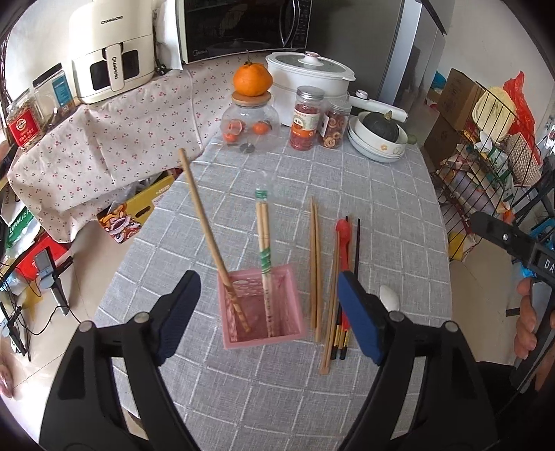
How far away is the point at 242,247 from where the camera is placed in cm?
33.1

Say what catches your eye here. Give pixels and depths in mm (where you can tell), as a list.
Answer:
- grey checked desk [389, 194]: 425 mm
- pink basket [263, 337]

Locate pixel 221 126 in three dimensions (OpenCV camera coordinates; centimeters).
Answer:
(-10.5, -20.9, 44.7)

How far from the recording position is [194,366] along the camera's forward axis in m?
0.220

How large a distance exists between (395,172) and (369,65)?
475mm

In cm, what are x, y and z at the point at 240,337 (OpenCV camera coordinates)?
(-3.6, 15.7, 25.0)

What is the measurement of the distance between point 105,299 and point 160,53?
0.605 metres

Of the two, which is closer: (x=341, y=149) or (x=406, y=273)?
(x=406, y=273)

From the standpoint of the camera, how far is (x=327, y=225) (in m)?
0.367

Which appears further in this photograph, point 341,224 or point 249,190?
point 249,190

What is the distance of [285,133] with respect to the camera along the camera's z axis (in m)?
0.519

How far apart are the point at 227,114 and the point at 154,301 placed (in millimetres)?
389

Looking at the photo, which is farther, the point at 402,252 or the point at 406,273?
the point at 402,252

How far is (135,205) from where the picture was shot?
54.3cm

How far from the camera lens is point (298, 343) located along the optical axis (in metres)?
0.253

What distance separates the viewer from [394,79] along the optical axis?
552mm

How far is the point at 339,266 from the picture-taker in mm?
320

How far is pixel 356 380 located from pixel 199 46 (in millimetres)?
735
